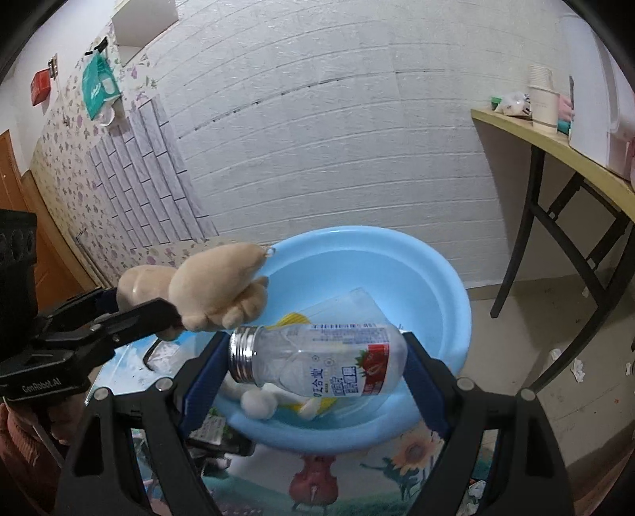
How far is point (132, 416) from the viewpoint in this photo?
0.052 m

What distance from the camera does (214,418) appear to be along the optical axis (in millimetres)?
208

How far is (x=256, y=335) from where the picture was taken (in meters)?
0.108

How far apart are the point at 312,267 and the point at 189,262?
20.3 centimetres

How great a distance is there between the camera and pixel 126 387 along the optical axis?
0.911ft

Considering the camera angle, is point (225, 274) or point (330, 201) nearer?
point (225, 274)

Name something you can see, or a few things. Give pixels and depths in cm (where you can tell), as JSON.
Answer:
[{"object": "clear plastic bottle", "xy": [317, 363]}, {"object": "white plush", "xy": [258, 402], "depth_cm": 14.6}]

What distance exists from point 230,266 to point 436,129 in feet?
2.101

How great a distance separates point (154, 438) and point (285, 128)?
0.689 m

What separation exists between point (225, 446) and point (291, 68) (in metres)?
0.740

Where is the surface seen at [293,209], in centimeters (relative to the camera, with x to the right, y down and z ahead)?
(-6.9, -18.4, 75.3)

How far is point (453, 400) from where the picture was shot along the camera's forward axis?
6.2cm

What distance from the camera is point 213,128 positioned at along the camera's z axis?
1.970ft

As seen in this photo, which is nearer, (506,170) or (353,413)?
(353,413)

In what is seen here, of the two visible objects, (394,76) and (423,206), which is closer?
(394,76)

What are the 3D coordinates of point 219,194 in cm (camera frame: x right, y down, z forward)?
(-32.2, -24.9, 75.5)

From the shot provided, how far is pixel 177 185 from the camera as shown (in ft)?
2.462

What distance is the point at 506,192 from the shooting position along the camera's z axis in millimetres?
554
